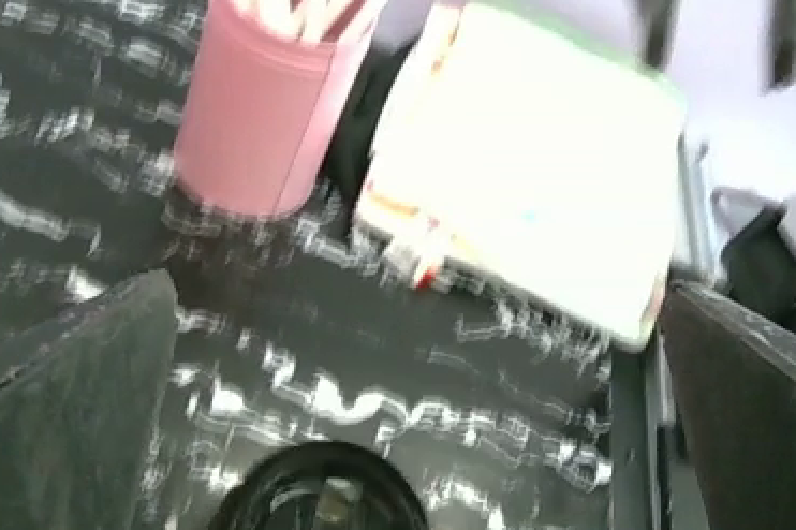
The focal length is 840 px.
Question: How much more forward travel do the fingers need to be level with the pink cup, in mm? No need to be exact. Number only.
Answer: 303

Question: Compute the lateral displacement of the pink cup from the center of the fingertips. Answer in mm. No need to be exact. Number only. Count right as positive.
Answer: -104

